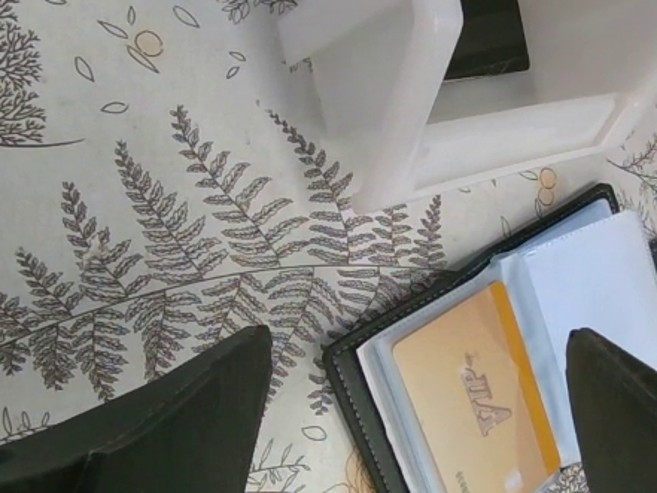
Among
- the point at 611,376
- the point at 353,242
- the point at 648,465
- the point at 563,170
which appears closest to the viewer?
the point at 648,465

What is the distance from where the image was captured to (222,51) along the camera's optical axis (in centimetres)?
20.3

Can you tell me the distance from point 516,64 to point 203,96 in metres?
0.125

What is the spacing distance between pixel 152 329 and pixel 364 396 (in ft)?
0.232

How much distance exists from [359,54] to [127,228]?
0.264 ft

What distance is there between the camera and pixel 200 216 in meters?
0.198

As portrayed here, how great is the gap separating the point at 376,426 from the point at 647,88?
153 millimetres

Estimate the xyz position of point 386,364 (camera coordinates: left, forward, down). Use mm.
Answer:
(-20, 212, 39)

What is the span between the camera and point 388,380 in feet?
0.696

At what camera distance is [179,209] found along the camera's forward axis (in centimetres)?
19.6

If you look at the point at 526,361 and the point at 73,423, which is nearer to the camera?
the point at 73,423

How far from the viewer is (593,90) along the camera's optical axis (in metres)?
0.240

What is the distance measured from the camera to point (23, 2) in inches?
7.07

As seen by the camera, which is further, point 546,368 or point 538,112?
point 546,368

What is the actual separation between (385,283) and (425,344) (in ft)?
0.085

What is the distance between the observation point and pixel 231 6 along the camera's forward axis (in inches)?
8.04

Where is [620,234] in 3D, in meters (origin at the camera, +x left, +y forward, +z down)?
(-0.121, 0.251, -0.005)

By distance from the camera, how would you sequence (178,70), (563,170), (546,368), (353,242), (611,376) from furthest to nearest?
(563,170) → (546,368) → (353,242) → (178,70) → (611,376)

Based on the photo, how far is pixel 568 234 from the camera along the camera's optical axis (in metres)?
0.242

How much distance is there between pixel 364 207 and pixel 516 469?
0.119 m

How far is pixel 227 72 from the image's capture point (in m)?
0.203

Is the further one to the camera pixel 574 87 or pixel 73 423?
pixel 574 87

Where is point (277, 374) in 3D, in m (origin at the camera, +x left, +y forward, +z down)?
(0.015, 0.207, 0.041)
